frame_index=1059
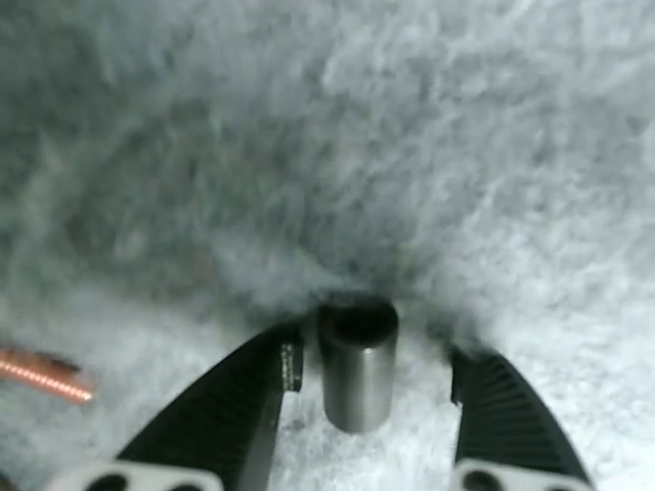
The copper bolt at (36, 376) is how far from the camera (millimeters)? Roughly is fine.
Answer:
About 124 mm
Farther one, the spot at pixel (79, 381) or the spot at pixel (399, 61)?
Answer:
The spot at pixel (79, 381)
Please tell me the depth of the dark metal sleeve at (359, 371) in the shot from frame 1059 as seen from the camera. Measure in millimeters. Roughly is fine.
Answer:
About 110 mm
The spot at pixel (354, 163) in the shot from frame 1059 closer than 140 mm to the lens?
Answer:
Yes
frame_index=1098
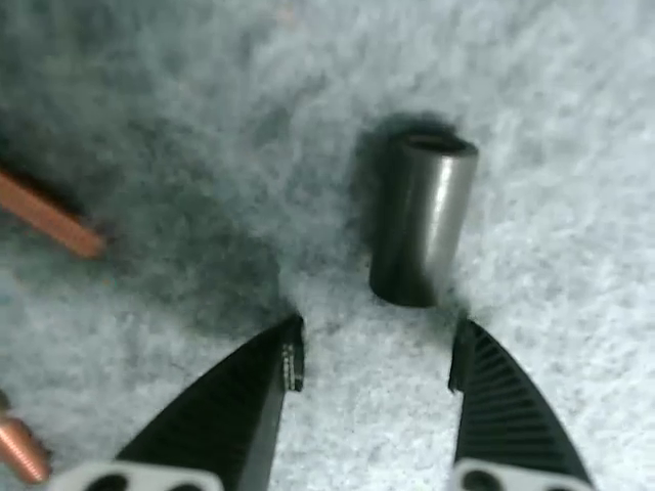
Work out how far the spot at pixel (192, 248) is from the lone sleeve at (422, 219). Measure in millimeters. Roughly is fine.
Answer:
About 59 mm
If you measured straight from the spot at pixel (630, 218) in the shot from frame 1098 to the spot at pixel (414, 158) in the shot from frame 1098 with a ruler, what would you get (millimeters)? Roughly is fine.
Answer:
About 56 mm
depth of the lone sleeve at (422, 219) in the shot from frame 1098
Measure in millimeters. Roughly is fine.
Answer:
About 100 mm
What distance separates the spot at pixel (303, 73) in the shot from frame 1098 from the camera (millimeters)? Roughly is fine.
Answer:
About 98 mm
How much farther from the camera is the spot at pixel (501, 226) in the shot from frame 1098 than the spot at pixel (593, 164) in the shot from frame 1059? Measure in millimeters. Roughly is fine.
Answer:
23 mm
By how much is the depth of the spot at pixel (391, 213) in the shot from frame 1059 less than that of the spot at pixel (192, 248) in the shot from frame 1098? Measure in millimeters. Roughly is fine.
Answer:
22 mm
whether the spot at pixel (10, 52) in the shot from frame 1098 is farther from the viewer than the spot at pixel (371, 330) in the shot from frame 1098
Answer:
No
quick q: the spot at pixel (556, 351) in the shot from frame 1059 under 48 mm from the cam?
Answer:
No
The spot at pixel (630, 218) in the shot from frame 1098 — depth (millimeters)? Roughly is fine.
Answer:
About 110 mm
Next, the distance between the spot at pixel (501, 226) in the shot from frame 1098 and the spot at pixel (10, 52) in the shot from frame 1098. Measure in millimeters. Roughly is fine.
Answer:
About 116 mm
